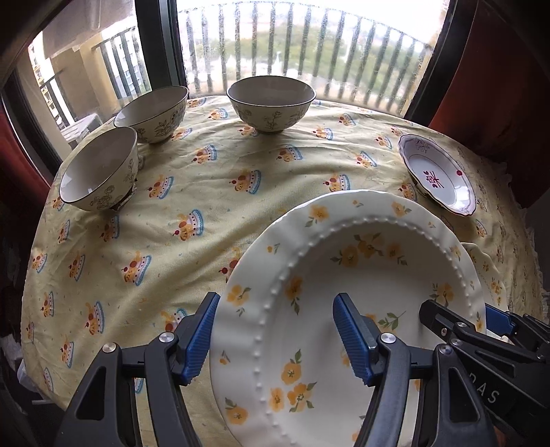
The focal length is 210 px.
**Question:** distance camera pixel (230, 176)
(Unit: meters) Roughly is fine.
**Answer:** approx. 0.25 meters

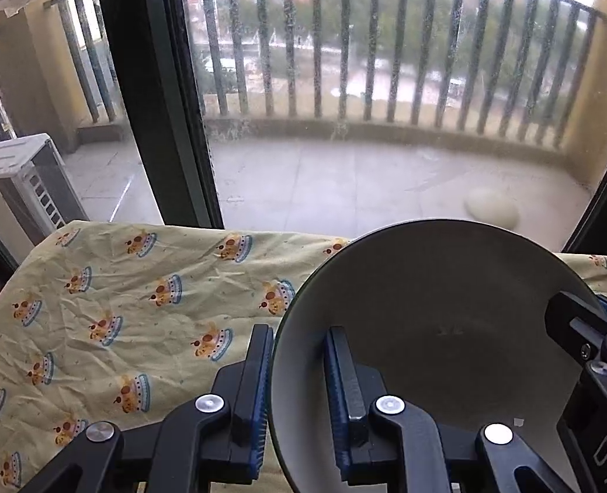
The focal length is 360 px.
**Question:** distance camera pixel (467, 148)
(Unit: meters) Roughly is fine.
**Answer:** approx. 0.51 meters

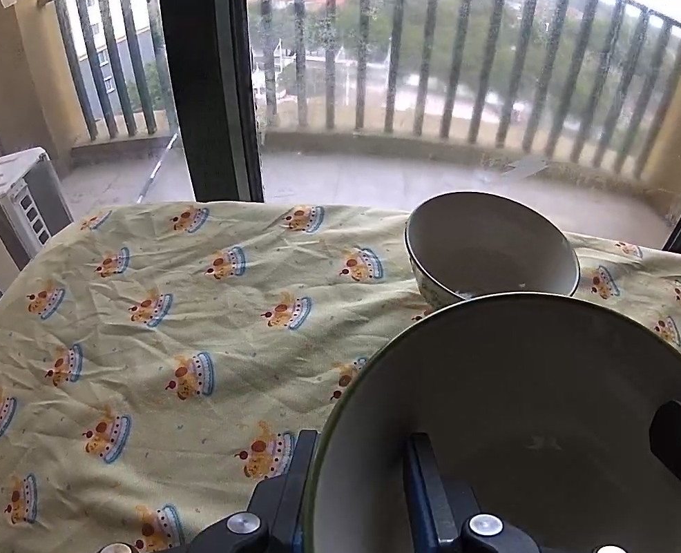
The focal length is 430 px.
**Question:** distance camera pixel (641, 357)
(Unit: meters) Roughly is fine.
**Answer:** approx. 0.11 meters

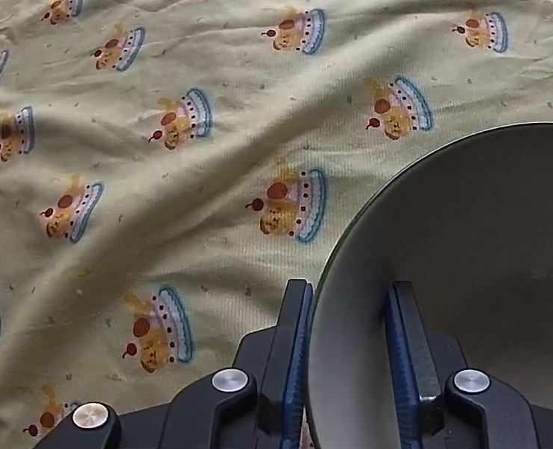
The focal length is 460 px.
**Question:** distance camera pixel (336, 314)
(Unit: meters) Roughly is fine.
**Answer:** approx. 0.11 meters

